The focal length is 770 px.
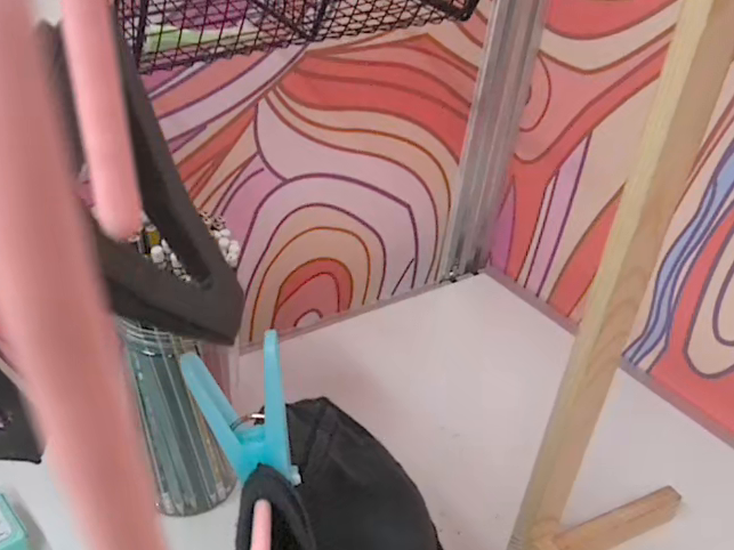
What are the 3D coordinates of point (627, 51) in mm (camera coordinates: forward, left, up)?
(732, -205, 162)

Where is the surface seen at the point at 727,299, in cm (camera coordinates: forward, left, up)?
(69.2, -28.3, -2.7)

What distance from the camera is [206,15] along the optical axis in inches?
22.98

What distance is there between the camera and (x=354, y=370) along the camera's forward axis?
2.260 feet

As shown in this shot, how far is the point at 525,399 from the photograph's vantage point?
0.68 m

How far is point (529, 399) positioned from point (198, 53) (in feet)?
1.26

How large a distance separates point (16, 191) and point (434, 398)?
2.103 feet

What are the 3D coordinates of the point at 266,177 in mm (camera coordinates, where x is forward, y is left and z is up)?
(706, 95, 77)

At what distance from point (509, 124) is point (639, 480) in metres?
0.36

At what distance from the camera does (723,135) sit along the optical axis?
0.68m

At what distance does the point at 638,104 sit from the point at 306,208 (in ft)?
0.95

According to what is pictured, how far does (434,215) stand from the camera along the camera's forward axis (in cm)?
85.1

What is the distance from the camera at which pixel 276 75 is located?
0.67 metres

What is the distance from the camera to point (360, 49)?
2.329 feet

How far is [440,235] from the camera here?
87.1 centimetres

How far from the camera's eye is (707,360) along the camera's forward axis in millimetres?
713
